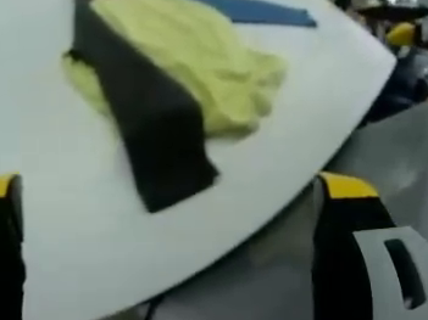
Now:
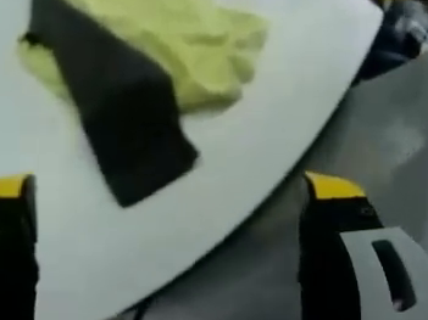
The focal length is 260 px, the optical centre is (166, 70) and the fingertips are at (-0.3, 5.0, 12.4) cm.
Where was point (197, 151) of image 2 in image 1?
[218, 171]
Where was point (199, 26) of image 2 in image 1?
[227, 63]
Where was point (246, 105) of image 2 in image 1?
[263, 136]
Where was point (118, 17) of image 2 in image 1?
[157, 47]
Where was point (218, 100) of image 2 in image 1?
[239, 129]
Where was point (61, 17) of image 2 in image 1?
[103, 40]
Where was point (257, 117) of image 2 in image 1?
[272, 147]
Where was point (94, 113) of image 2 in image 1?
[134, 133]
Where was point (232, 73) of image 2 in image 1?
[252, 108]
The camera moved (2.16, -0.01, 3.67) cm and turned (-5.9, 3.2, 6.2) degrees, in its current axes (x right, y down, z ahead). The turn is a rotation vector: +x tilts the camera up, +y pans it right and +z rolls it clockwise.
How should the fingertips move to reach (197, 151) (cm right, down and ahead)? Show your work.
Match in image 1: (218, 171)
Lens distortion: too large to triangulate
Depth by eye ≈ 23.7 cm
Right of the camera ≈ 3.0 cm
Down from the camera ≈ 7.6 cm
Offset = (right, down, depth) - fingertips = (3.0, 7.6, 23.7) - (-0.3, 5.0, 12.4) = (3.3, 2.6, 11.3) cm
Between the fingers? no
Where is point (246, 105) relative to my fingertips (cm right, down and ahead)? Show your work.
Match in image 1: (263, 136)
Lens distortion: too large to triangulate
Depth by eye ≈ 28.7 cm
Right of the camera ≈ 9.3 cm
Down from the camera ≈ 4.0 cm
Offset = (right, down, depth) - fingertips = (9.3, 4.0, 28.7) - (-0.3, 5.0, 12.4) = (9.6, -1.0, 16.3) cm
Between the fingers? no
